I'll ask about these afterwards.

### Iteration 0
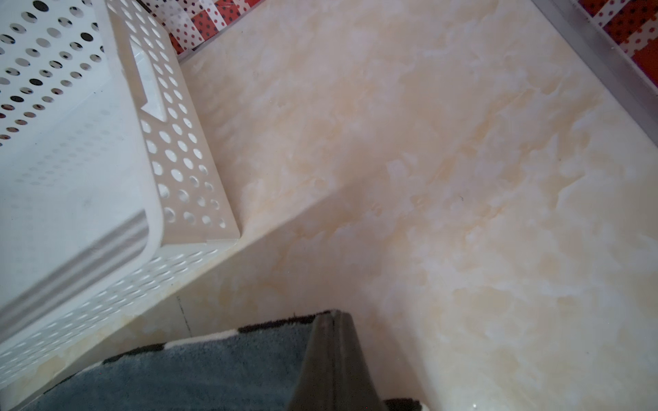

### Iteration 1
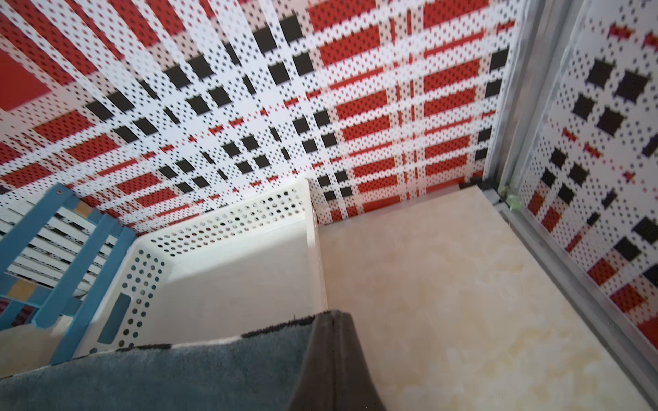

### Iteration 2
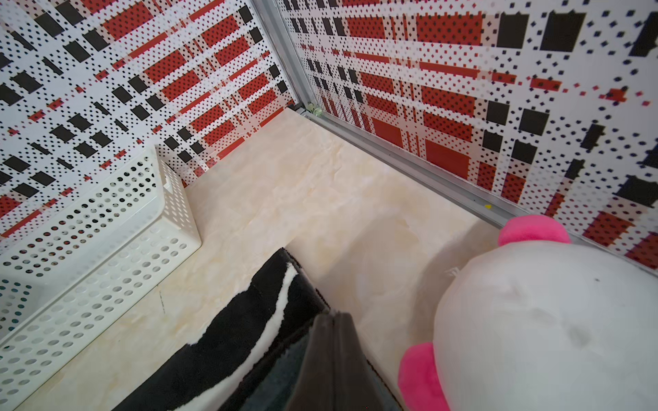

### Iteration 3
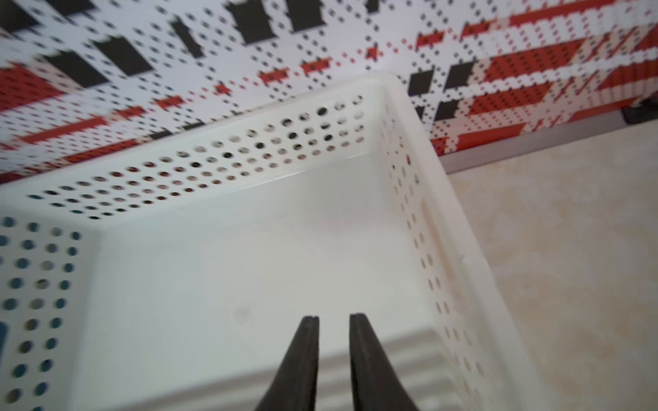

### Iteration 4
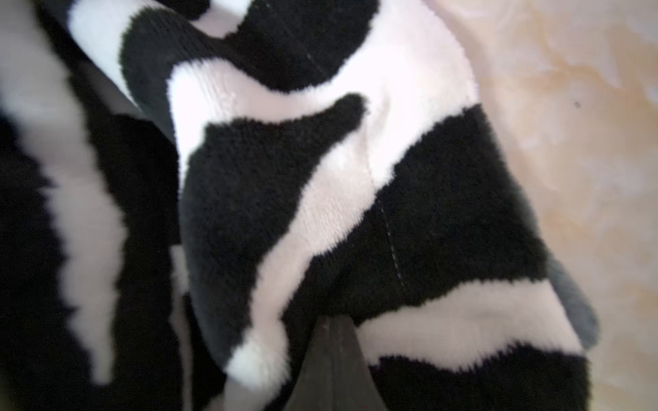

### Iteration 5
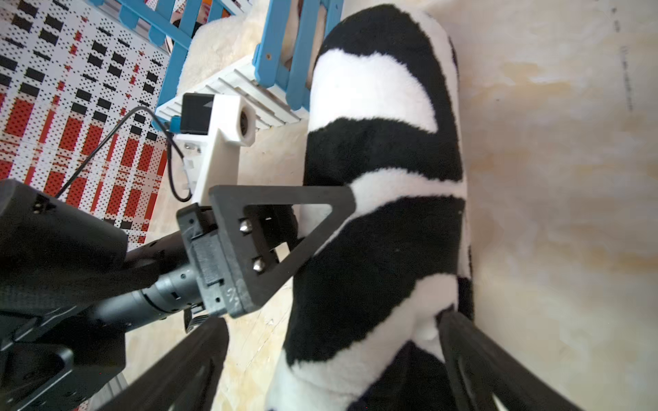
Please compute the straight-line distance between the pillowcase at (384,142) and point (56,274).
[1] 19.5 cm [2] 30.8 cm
[1] 19.5 cm
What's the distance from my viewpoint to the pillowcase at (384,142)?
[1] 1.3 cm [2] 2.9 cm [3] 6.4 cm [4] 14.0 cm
[4] 14.0 cm
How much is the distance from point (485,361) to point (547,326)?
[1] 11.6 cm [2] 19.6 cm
[1] 11.6 cm
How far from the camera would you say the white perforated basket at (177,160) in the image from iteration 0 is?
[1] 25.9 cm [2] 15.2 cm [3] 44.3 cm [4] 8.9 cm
[2] 15.2 cm
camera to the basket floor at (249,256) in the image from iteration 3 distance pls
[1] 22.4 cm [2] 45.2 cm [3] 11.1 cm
[1] 22.4 cm
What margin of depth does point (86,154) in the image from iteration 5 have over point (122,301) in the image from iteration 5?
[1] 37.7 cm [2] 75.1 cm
[1] 37.7 cm
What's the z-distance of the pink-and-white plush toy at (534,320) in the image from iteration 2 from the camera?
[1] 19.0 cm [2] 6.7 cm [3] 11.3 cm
[3] 11.3 cm
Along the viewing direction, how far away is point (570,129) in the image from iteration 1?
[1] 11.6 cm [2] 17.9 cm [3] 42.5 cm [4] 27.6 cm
[4] 27.6 cm
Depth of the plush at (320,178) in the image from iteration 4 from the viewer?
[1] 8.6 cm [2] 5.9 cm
[1] 8.6 cm
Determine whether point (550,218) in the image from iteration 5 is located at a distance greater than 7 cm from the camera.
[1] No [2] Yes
[2] Yes
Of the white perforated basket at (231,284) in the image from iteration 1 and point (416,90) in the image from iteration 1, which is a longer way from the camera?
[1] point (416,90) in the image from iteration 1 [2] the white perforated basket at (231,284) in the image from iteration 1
[2] the white perforated basket at (231,284) in the image from iteration 1
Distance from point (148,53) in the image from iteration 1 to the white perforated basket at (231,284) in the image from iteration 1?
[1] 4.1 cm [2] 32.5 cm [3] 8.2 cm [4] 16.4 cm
[2] 32.5 cm
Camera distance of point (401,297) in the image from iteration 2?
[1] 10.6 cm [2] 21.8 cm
[2] 21.8 cm
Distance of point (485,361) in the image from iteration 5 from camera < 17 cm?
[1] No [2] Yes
[2] Yes
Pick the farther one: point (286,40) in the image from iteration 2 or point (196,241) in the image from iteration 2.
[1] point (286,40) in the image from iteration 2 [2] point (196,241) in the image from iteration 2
[1] point (286,40) in the image from iteration 2
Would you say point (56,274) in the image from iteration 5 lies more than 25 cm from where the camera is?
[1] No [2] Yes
[1] No
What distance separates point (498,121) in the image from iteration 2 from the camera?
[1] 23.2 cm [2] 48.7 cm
[1] 23.2 cm
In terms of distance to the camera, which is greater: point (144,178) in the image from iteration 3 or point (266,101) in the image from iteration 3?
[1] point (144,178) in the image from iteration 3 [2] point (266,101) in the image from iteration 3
[1] point (144,178) in the image from iteration 3
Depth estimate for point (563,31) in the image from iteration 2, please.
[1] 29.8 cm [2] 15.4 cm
[2] 15.4 cm
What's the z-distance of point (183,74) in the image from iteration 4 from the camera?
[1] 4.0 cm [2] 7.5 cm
[2] 7.5 cm
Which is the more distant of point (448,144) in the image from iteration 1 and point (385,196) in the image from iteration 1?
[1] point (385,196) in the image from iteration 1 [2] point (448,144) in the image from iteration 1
[1] point (385,196) in the image from iteration 1
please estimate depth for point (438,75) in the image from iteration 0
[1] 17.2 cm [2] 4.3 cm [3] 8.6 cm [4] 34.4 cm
[1] 17.2 cm
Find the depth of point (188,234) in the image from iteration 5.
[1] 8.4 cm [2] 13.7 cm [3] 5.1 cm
[2] 13.7 cm
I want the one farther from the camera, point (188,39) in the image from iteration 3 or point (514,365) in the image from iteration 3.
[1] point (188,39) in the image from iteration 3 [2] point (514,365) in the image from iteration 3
[1] point (188,39) in the image from iteration 3
